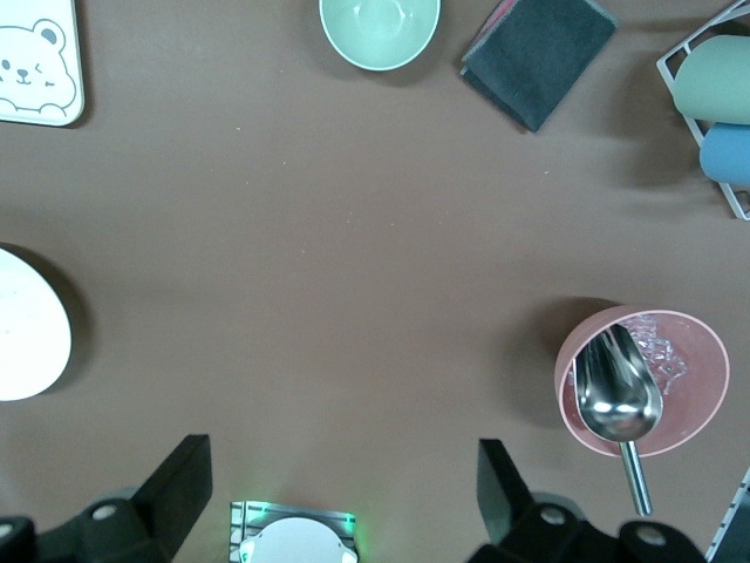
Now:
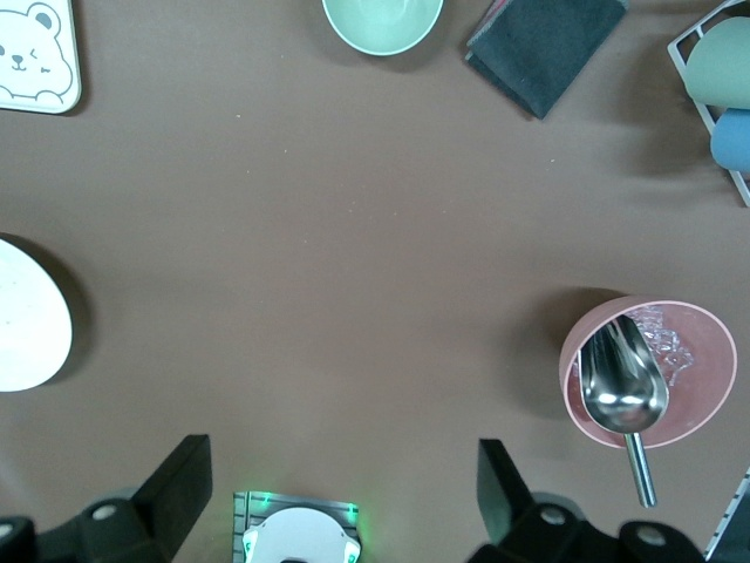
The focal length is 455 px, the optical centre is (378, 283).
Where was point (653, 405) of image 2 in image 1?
[647, 413]
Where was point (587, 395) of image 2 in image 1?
[582, 404]
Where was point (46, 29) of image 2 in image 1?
[51, 45]
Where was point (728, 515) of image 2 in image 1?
[725, 524]
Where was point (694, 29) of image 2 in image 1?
[681, 47]
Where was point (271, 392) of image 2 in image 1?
[269, 401]
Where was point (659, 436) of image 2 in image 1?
[653, 445]
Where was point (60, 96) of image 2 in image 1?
[63, 109]
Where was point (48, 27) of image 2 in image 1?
[53, 42]
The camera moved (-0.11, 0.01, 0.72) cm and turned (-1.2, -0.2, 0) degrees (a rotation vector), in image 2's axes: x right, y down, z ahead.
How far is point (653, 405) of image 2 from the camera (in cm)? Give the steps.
Same point in image 1: (647, 413)
Lens distortion: small
Without the rotation = (647, 413) rotated by (1.2, 0.2, 0) degrees = (648, 403)
Parallax in x = 648 - 653 = -5 px, too small to triangulate
Depth by eye: about 53.1 cm
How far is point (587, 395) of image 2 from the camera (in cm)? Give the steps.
Same point in image 1: (582, 404)
Lens distortion: small
Without the rotation = (582, 404) rotated by (1.2, 0.2, 0) degrees = (583, 394)
Parallax in x = 583 - 587 = -4 px, too small to triangulate
Depth by eye: about 55.3 cm
